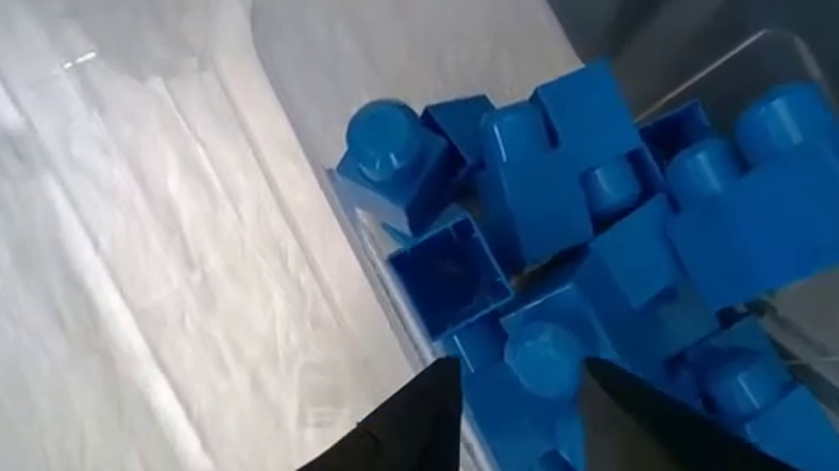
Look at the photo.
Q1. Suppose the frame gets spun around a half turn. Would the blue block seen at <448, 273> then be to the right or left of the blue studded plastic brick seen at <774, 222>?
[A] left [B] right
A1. [B]

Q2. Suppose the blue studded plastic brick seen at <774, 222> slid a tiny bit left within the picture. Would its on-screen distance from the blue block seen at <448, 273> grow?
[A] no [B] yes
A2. [A]

